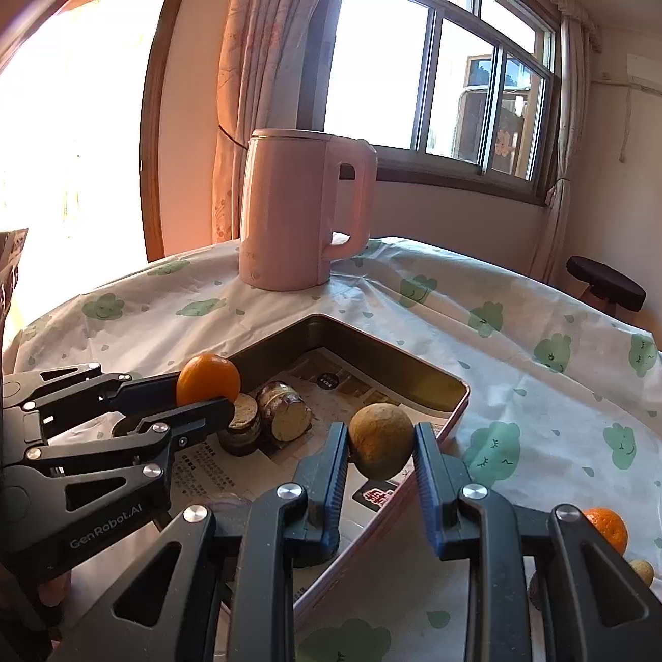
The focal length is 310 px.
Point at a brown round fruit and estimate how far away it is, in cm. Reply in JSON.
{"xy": [381, 431], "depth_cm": 10.6}
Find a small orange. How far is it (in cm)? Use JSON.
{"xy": [209, 376], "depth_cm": 14.4}
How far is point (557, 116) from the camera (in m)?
1.443
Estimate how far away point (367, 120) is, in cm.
107.6
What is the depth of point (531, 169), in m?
1.725
